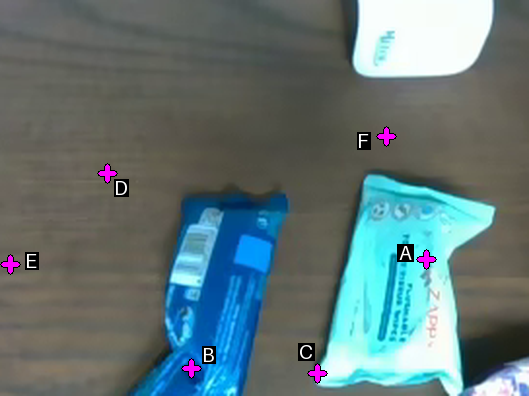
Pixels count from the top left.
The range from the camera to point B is thirteen inches.
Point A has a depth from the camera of thirteen inches.
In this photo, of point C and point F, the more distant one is point F.
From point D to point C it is seven inches.
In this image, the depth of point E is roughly fifteen inches.
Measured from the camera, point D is sixteen inches away.
